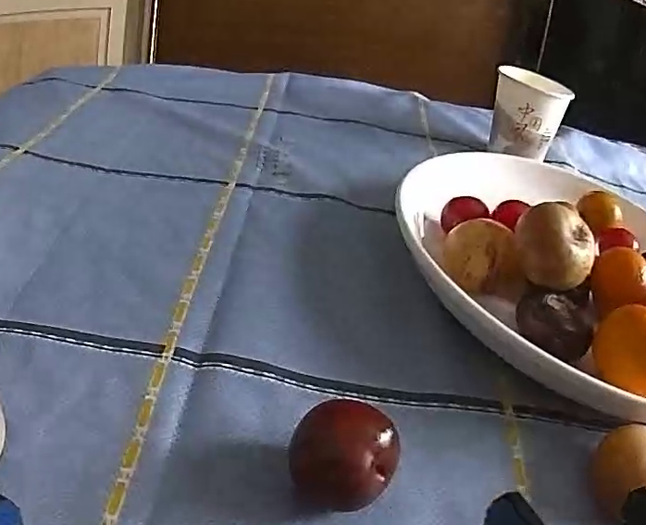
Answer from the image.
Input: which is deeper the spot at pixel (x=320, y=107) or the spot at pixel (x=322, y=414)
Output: The spot at pixel (x=320, y=107)
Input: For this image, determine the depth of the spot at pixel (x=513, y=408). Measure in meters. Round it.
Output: 0.25 m
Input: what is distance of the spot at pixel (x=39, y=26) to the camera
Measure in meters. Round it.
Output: 1.10 m
